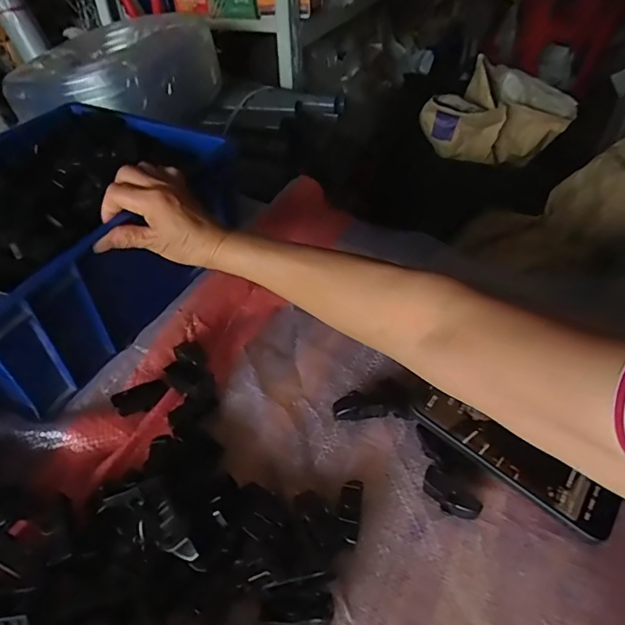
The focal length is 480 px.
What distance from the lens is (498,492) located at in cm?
37.4

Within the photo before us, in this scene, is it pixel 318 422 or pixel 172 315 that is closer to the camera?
pixel 318 422

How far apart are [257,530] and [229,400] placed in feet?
0.388

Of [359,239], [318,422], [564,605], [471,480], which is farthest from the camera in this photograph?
[359,239]

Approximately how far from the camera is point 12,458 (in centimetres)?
39.9

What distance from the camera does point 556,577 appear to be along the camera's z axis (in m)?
0.331

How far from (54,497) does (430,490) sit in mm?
284

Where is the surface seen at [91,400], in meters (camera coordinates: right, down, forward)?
(-0.200, 0.079, 0.439)

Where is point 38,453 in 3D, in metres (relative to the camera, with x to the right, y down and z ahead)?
(-0.229, 0.117, 0.404)

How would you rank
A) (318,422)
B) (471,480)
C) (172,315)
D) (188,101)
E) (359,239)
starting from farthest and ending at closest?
(188,101) → (359,239) → (172,315) → (318,422) → (471,480)

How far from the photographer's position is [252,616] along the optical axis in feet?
1.044

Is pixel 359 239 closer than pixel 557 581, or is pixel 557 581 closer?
pixel 557 581

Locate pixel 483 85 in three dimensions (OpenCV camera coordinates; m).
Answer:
(0.399, -0.528, 1.129)

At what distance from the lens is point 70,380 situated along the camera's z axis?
1.448 ft

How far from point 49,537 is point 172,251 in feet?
0.791

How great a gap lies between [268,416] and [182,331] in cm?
13.0

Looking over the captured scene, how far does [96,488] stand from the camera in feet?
1.208

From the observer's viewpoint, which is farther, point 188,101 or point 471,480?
point 188,101

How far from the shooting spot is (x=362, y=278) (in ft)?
1.243

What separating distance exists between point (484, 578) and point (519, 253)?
749mm

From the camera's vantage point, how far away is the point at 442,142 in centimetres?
112.2

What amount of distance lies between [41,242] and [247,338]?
0.654 ft

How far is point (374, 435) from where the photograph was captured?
0.416 metres
